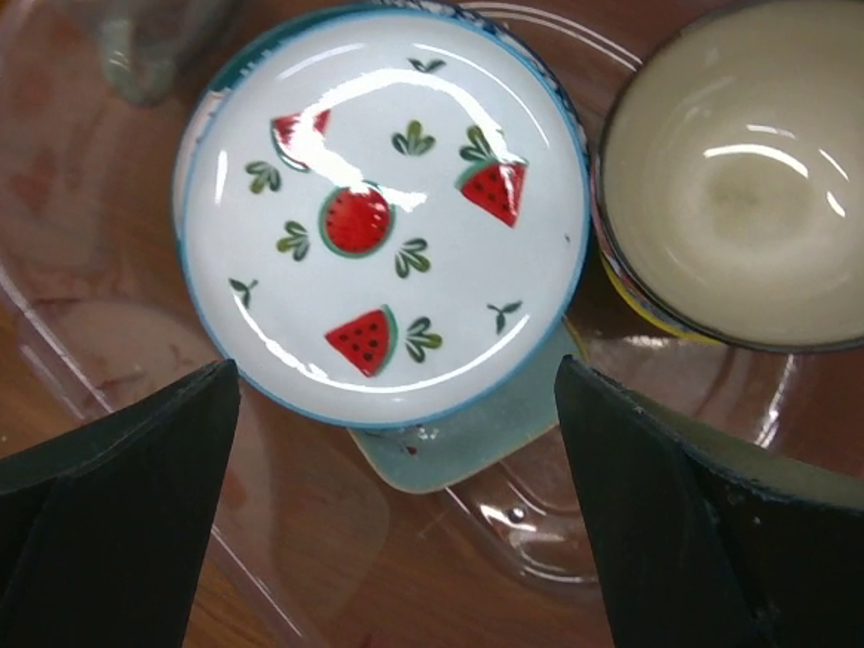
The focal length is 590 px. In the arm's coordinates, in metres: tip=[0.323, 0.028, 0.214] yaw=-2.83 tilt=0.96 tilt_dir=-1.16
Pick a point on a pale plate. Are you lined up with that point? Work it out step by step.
Pale plate: at (383, 224)
Going straight down, the gripper lands at: (437, 358)
Gap right in the picture ≈ -0.027 m
Gap up in the picture ≈ 0.066 m
Picture right, in the arm's axes = (cos(yaw), sin(yaw)) = (cos(-2.83), sin(-2.83)) = (-0.952, -0.307)
Picture up, in the arm's axes = (-sin(yaw), cos(yaw)) = (0.307, -0.952)
Move = gap right × picture right + gap up × picture up = -0.027 × (-0.952, -0.307) + 0.066 × (0.307, -0.952) = (0.046, -0.055) m
New position = tip + move = (0.323, 0.028) + (0.046, -0.055) = (0.369, -0.027) m
Length of the move = √(0.046² + (-0.055)²) = 0.072 m
Lined up (within 0.02 m)? 0.072 ≥ 0.02, so no
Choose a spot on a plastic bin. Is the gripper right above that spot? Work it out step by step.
Plastic bin: at (348, 562)
Going straight down, the gripper lands at: (437, 358)
Gap right in the picture ≈ -0.061 m
Gap up in the picture ≈ -0.126 m
Picture right, in the arm's axes = (cos(yaw), sin(yaw)) = (cos(-2.83), sin(-2.83)) = (-0.952, -0.307)
Picture up, in the arm's axes = (-sin(yaw), cos(yaw)) = (0.307, -0.952)
Move = gap right × picture right + gap up × picture up = -0.061 × (-0.952, -0.307) + (-0.126) × (0.307, -0.952) = (0.019, 0.139) m
New position = tip + move = (0.323, 0.028) + (0.019, 0.139) = (0.342, 0.167) m
Length of the move = √(0.019² + 0.139²) = 0.140 m
Lined up (within 0.02 m)? 0.140 ≥ 0.02, so no
